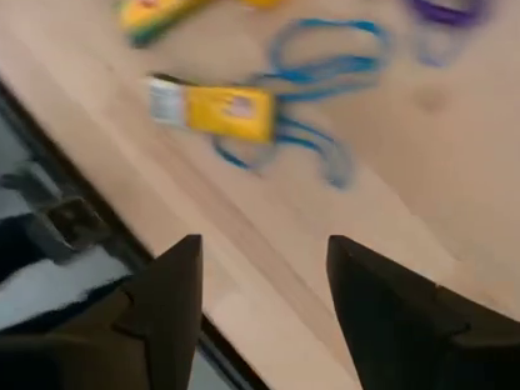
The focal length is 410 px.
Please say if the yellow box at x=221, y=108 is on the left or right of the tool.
left

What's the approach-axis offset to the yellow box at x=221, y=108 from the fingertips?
approximately 0.179 meters

